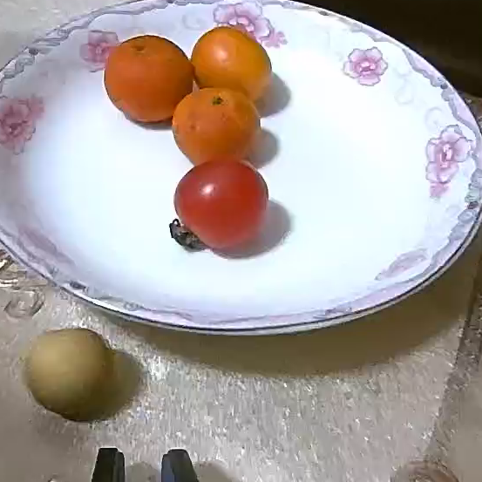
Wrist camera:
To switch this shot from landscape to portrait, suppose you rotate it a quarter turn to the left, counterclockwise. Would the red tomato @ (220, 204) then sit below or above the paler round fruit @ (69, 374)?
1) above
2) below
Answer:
1)
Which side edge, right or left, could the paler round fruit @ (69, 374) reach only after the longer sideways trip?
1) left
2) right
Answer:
2)
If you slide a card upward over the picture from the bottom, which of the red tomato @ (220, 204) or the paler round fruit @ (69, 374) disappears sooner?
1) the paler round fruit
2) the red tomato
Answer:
1)
